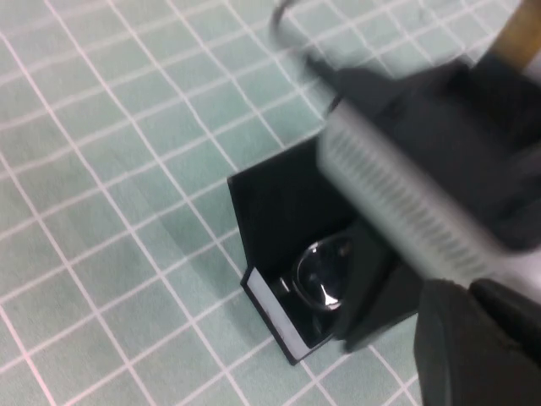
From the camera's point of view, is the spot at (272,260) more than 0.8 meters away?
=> No
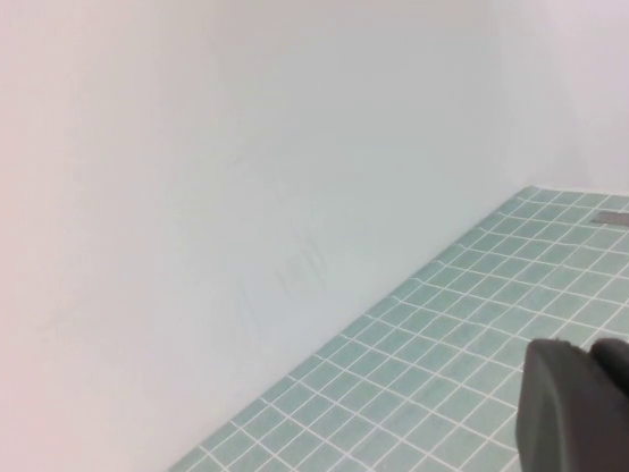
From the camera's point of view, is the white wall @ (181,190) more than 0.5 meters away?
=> Yes
